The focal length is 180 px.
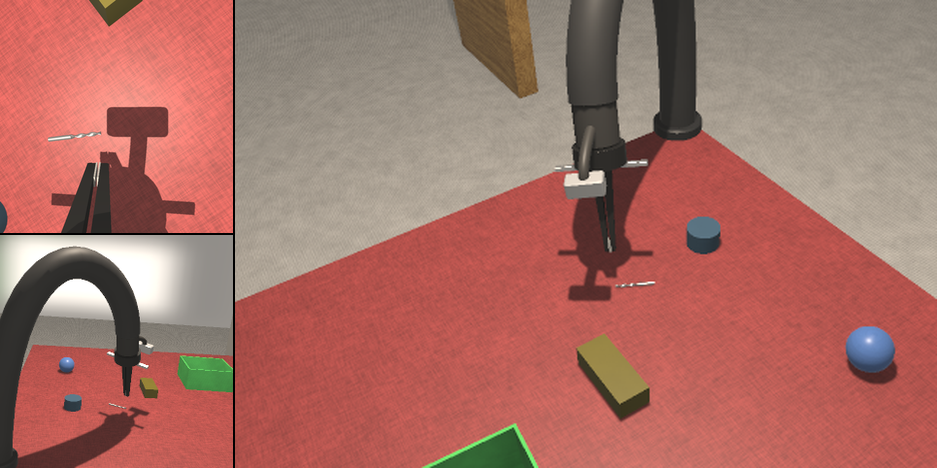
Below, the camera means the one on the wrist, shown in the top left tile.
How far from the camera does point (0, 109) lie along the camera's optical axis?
0.631 feet

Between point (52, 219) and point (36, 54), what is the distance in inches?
7.05

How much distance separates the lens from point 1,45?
19.4cm

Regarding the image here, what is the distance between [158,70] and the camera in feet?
0.60

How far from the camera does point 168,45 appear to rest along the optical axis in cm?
18.2

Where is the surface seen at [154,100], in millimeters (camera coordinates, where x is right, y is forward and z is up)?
(38, 182, 16)

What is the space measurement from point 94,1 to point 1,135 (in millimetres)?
173

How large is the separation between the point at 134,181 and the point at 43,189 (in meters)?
0.10

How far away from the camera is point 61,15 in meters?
0.19

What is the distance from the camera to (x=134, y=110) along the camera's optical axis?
183mm

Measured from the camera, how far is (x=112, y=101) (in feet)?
0.60

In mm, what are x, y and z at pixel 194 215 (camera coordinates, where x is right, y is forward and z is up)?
(76, 177, -96)

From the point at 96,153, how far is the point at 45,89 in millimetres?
89

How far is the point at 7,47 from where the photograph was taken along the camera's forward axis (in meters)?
0.19

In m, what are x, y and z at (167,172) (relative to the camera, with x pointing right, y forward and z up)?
(0.051, 0.179, -0.056)

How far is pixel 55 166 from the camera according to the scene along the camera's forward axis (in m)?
0.19
